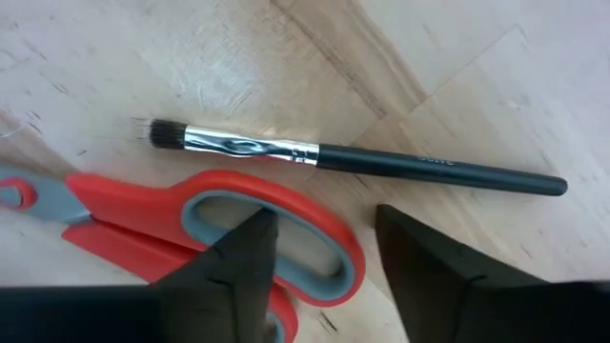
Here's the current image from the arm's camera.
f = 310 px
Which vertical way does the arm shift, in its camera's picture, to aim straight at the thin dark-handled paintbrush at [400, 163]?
Shift up.
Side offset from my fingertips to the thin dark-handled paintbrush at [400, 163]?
Best guess: 1.8 centimeters to the right.
